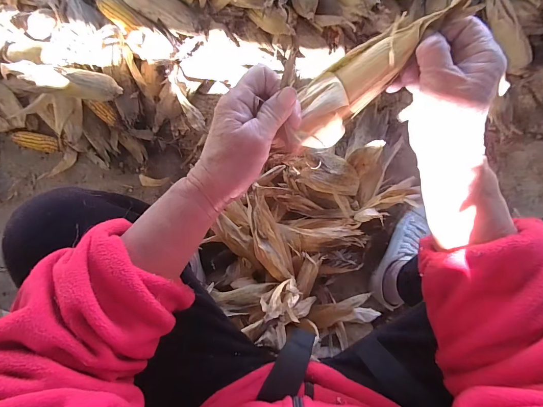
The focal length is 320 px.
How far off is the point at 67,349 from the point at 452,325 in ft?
1.014

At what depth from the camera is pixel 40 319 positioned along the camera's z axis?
0.209 metres

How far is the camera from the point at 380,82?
288 millimetres

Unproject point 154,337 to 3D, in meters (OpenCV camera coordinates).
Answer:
(-0.098, 0.111, 0.256)

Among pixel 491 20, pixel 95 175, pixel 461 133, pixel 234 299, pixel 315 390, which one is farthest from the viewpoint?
pixel 95 175

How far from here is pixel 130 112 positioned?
0.712 meters

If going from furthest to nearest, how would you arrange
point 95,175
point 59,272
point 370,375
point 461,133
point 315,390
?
point 95,175 > point 370,375 > point 315,390 > point 461,133 > point 59,272

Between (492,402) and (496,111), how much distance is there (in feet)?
2.151

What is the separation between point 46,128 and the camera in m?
0.800

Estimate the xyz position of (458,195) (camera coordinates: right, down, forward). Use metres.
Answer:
(0.156, -0.007, 0.277)

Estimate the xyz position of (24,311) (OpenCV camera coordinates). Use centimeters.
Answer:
(-17.3, 7.5, 20.9)

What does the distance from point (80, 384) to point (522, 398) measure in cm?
31.0

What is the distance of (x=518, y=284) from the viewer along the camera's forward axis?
0.820 ft

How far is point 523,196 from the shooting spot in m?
0.737

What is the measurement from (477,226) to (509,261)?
33 mm

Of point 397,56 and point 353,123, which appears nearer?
point 397,56

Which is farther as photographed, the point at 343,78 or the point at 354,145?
the point at 354,145

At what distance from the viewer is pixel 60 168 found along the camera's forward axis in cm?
79.2

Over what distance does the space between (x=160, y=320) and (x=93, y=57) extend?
2.342 ft

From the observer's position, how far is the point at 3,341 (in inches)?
7.98

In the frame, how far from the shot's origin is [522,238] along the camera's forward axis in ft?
0.845

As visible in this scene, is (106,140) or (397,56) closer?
(397,56)

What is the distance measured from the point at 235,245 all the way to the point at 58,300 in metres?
0.405
